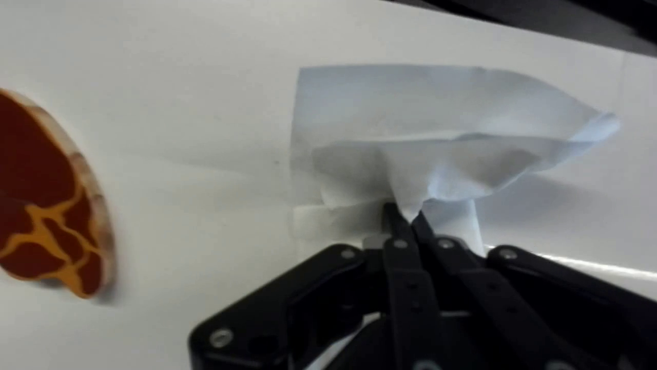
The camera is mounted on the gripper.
Question: Work out how far point 363,88 is from the camera's viewpoint. Use centimeters.
Answer: roughly 15.5 centimeters

Question: How far are point 480,187 and point 283,135 from each other in centimeters?
Answer: roughly 9.0 centimeters

Question: In the actual world, point 197,303 is how far from point 363,88 in centimeters?
Answer: roughly 12.0 centimeters

